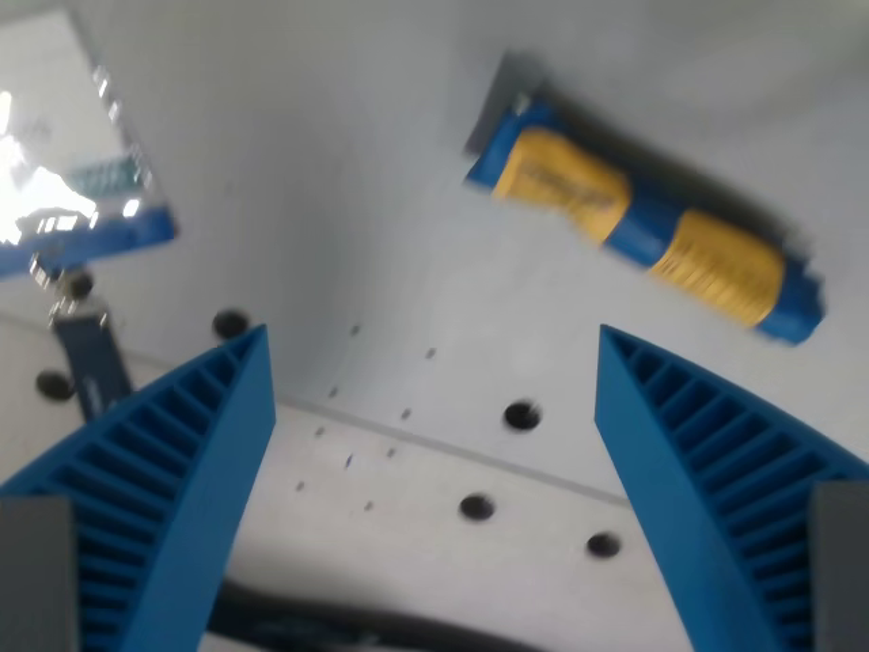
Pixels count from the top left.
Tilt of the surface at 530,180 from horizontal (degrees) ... 18°
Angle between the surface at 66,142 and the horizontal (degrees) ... 1°
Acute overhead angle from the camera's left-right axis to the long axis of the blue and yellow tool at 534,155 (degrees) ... 27°
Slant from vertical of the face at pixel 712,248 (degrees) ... 62°
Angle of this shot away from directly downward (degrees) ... 29°
